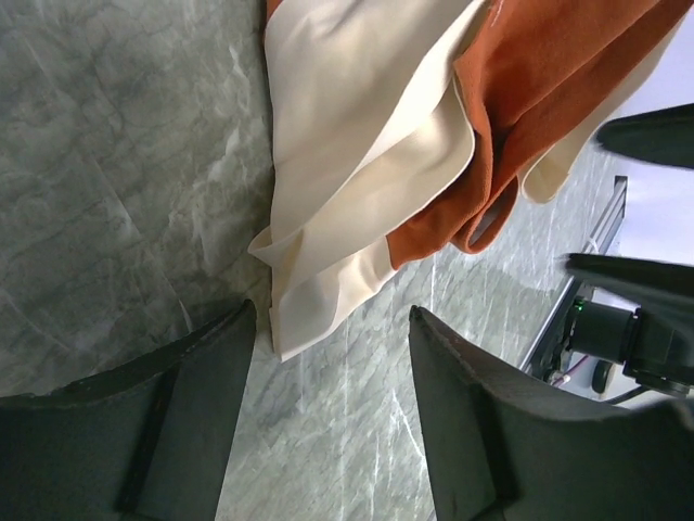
How far are the fingers' ends from the orange cloth at pixel column 543, row 60?
9.9 cm
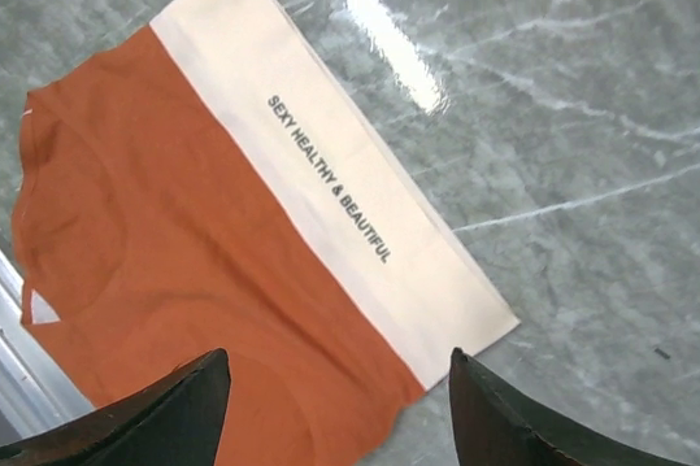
How far are the fingers' ends from the underwear at pixel column 212, row 201?
22.6 cm
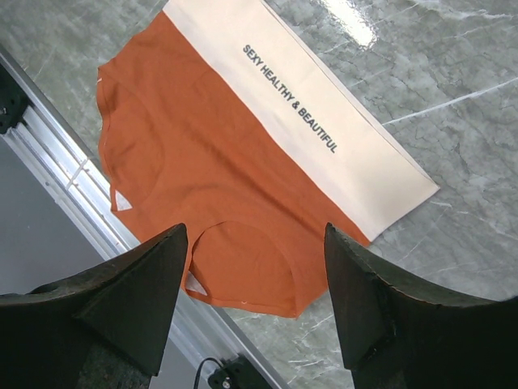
How far are the fingers' ends from the orange cloth at pixel column 186, row 151?
21.0 cm
